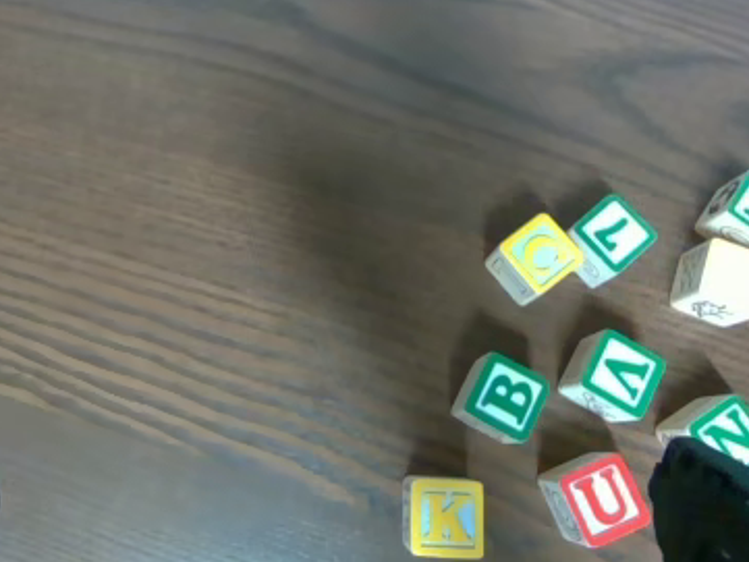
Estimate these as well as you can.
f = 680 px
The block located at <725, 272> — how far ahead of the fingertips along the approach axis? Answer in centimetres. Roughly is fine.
20
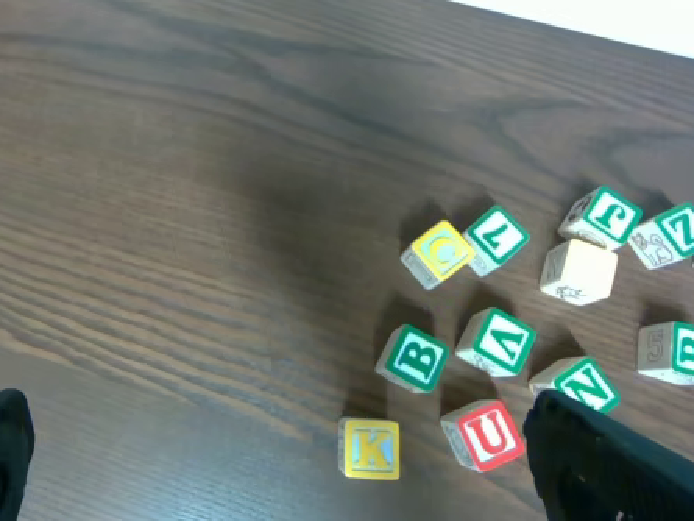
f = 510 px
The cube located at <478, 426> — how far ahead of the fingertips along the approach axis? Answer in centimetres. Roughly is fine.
14
